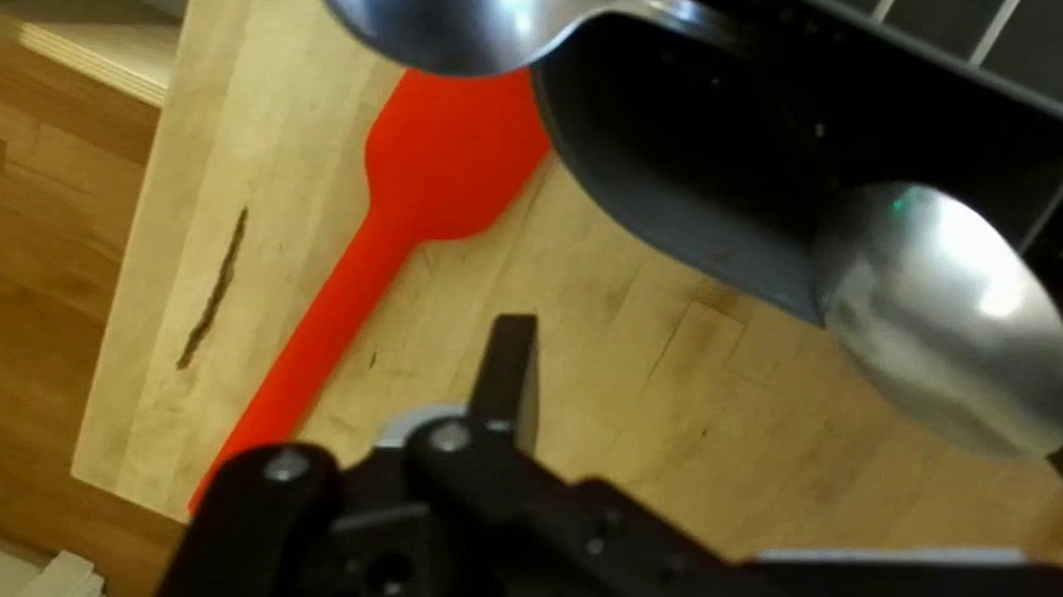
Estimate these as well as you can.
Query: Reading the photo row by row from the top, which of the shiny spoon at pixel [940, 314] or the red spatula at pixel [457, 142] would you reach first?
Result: The red spatula.
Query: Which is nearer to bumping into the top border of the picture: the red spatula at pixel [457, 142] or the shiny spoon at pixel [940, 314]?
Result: The red spatula.
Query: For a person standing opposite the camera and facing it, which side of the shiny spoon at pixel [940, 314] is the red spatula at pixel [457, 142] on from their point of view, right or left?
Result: Right.
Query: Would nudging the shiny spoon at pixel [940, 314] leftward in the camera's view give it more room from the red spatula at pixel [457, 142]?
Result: No.
